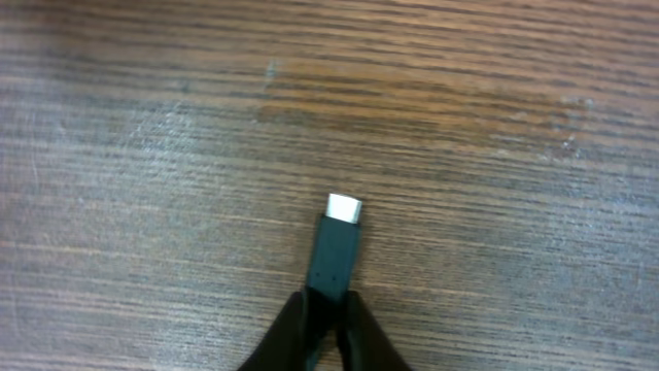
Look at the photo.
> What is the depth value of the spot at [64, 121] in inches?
3.7 in.
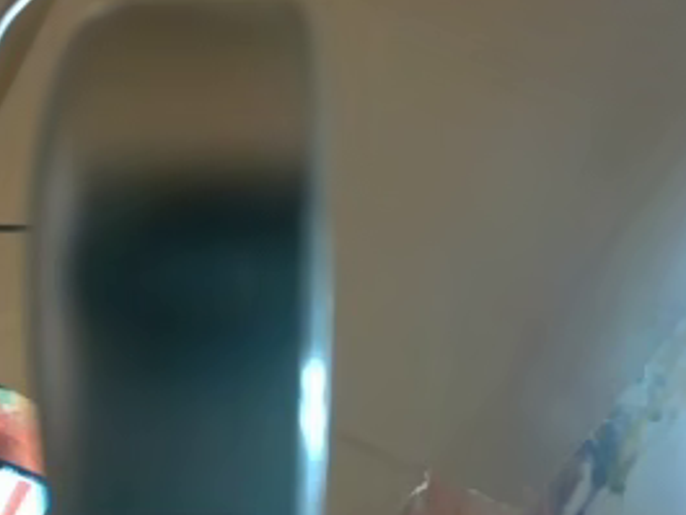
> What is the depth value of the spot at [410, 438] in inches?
40.6 in.
